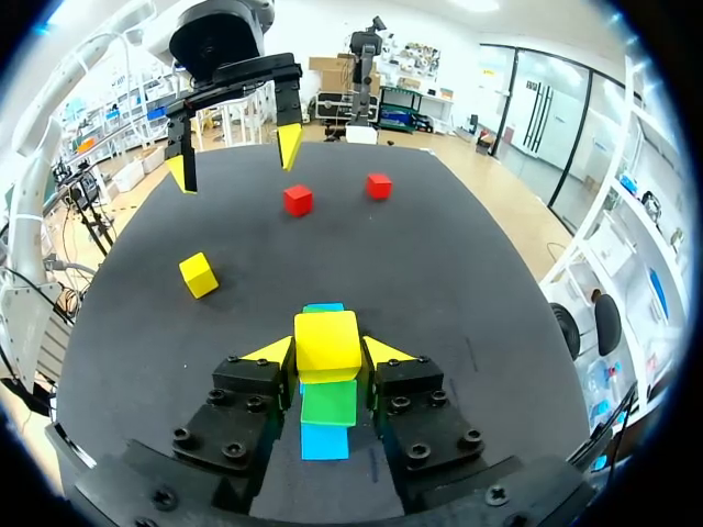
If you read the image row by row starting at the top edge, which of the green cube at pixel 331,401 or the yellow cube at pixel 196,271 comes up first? The yellow cube.
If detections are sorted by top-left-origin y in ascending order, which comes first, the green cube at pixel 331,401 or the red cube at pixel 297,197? The red cube.
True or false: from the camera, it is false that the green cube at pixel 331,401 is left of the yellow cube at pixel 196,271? True.
